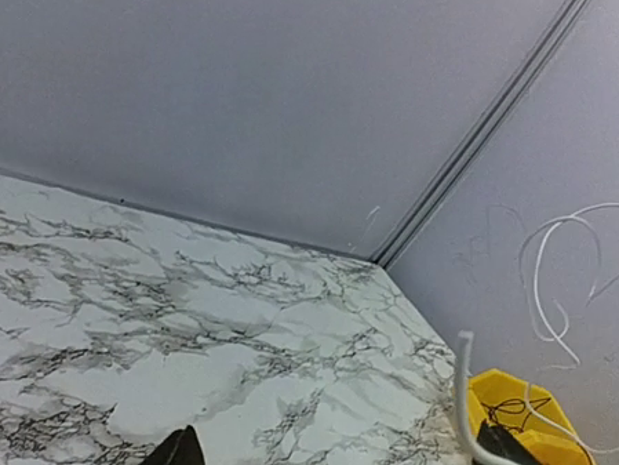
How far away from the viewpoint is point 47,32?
15.31 inches

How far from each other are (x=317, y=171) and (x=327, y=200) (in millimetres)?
68

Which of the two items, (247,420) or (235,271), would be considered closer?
(247,420)

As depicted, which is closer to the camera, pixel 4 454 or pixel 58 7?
pixel 4 454

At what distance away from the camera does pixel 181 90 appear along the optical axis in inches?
20.08

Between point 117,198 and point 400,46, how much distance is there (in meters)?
0.440

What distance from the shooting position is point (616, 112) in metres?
0.661

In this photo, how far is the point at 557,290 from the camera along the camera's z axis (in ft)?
2.278

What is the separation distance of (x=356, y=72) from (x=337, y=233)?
0.986 feet

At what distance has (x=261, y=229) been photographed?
71.5 cm

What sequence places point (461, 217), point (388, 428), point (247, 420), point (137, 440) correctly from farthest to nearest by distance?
point (461, 217)
point (388, 428)
point (247, 420)
point (137, 440)

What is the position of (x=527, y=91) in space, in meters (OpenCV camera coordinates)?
(0.411, -0.264, 0.786)

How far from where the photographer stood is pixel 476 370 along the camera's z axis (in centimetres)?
76.8

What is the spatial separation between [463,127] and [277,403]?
2.011 ft

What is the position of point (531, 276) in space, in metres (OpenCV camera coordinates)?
(0.378, 0.078, 0.733)

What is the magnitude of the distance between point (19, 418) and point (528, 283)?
743 mm

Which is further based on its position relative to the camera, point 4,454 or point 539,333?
point 539,333

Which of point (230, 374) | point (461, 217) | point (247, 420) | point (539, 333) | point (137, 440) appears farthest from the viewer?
point (461, 217)

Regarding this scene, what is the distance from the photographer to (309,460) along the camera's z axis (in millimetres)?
377

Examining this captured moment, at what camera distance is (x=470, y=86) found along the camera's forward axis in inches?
29.37

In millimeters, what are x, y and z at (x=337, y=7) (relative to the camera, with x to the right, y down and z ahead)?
(32, -280, 535)

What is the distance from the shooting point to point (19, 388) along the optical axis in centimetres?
26.8

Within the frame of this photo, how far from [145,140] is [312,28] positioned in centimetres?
24.6
